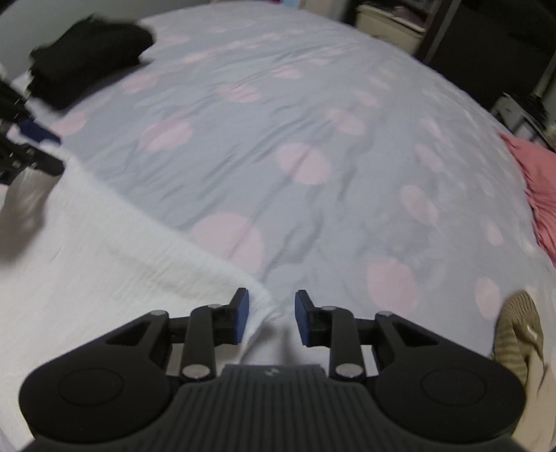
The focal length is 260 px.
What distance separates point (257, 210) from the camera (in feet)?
0.856

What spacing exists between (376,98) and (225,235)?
0.457 meters

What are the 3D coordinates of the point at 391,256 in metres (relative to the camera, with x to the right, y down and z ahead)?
(0.130, 0.024, 0.269)

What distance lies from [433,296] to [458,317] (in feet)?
0.162

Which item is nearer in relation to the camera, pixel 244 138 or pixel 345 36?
pixel 244 138

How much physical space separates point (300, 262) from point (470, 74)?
215.5 cm

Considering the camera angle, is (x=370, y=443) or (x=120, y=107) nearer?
(x=370, y=443)

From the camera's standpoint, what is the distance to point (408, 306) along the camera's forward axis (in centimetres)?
24.0

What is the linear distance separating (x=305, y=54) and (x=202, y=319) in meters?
0.651

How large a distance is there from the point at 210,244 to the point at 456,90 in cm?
121.1

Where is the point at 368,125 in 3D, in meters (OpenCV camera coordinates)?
(0.162, -0.186, 0.399)

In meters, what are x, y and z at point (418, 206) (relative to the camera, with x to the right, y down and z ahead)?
(0.200, -0.039, 0.322)

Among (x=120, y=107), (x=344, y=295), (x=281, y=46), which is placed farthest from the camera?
(x=281, y=46)

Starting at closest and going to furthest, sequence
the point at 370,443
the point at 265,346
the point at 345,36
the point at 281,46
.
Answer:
the point at 370,443 → the point at 265,346 → the point at 281,46 → the point at 345,36

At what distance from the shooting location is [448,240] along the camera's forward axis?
30.3 centimetres

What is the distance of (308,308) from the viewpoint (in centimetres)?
10.7

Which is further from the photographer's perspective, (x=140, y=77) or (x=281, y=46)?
(x=281, y=46)

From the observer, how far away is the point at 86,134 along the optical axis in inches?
10.58

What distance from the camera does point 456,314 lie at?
24.6cm

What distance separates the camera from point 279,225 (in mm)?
258

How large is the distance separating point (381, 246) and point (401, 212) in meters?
0.071

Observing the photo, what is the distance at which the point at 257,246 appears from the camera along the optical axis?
0.790ft

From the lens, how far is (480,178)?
430 millimetres
